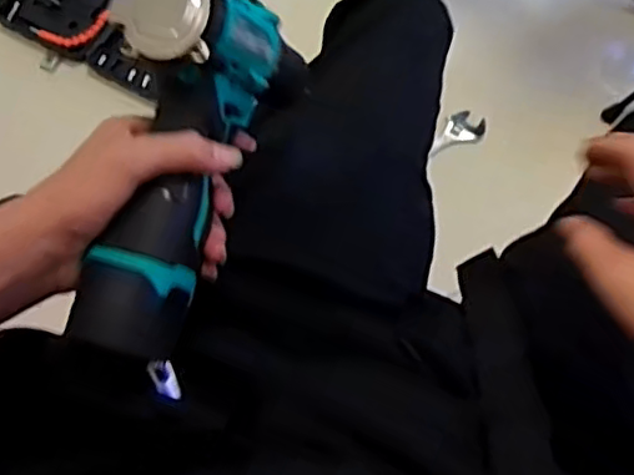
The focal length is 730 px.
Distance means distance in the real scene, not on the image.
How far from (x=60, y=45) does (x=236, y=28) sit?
2.863 ft

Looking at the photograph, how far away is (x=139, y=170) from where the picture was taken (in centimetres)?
33.7

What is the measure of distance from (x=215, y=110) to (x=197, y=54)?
0.05m

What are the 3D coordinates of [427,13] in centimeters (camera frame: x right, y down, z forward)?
(10.0, -21.1, 67.4)

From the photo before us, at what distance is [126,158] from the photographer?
329mm

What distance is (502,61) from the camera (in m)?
1.21

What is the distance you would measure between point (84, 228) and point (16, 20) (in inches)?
36.51

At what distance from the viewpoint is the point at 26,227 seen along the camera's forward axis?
333 mm

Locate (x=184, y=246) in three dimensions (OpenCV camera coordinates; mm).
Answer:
(-68, 3, 364)

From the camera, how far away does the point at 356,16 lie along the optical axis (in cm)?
67.2

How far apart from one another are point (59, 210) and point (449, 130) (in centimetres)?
87.2

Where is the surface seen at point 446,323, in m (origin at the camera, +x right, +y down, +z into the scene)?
(0.078, 0.051, 0.476)

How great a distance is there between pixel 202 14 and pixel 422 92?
0.34 meters

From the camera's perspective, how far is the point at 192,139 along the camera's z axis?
348mm

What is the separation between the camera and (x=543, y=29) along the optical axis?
1269mm

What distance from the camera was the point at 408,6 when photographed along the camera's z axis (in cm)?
66.7

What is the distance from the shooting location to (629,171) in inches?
15.28

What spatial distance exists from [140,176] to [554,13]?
112.7cm
